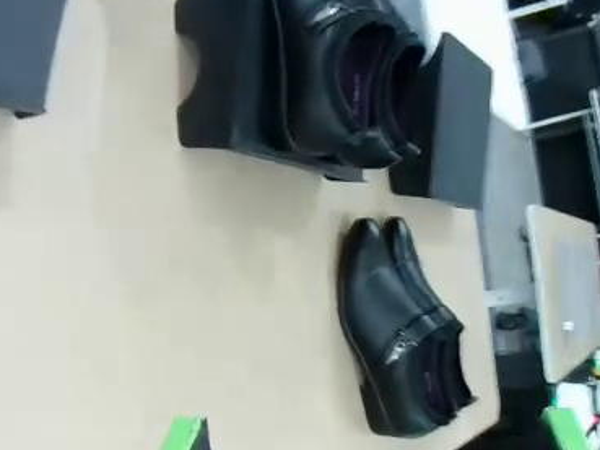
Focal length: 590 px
If I'm looking through this camera, how far away is the spot at pixel [257, 444]? Answer: Its depth is about 0.536 m.
farther from camera: the spot at pixel [451, 47] than the spot at pixel [275, 372]? Answer: Yep
Depth estimate for the spot at pixel [33, 421], please. Answer: 0.369 m from the camera.
What distance separates the spot at pixel [275, 372] from the spot at pixel [304, 337]? Answer: About 0.062 m, straight-line.
does the spot at pixel [368, 93] exceed 1 m in distance from the camera Answer: Nope
